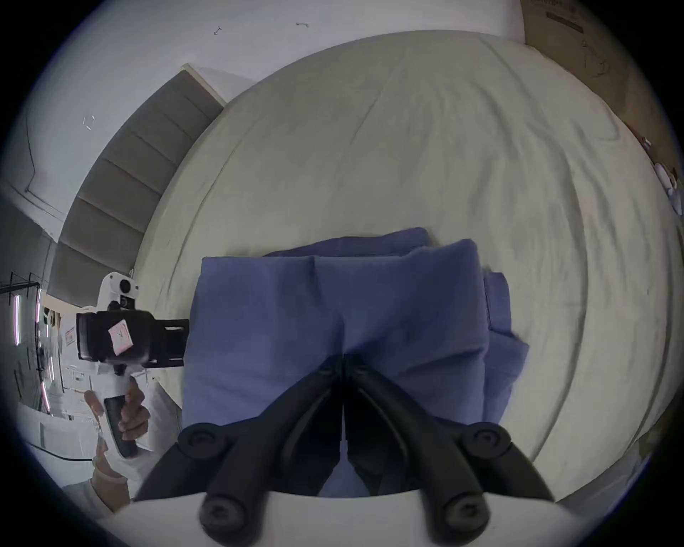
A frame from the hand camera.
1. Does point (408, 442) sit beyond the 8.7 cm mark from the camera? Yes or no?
No.
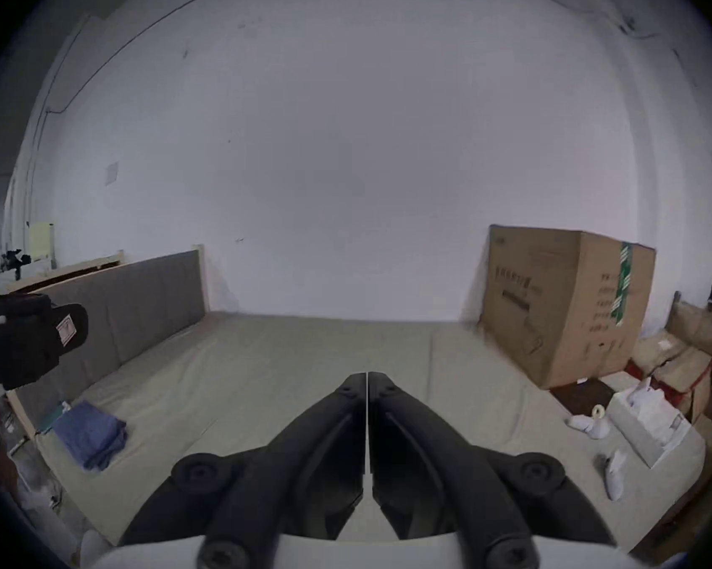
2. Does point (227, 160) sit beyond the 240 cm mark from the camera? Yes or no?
No.
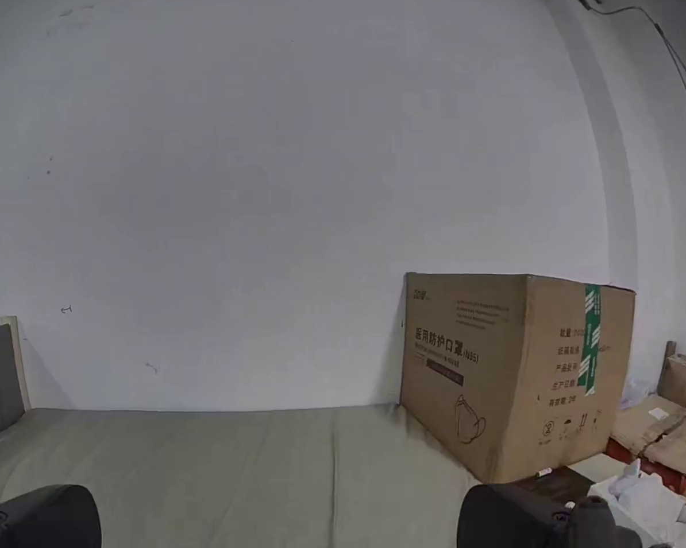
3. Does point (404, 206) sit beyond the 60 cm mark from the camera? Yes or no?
Yes.
